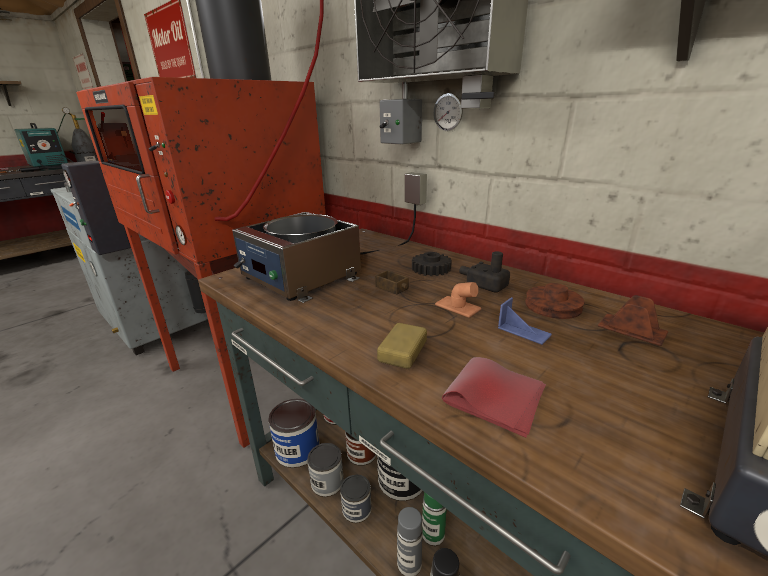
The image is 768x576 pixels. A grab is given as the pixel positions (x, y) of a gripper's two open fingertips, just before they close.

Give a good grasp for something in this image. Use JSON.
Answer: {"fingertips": [[496, 313], [531, 323]]}

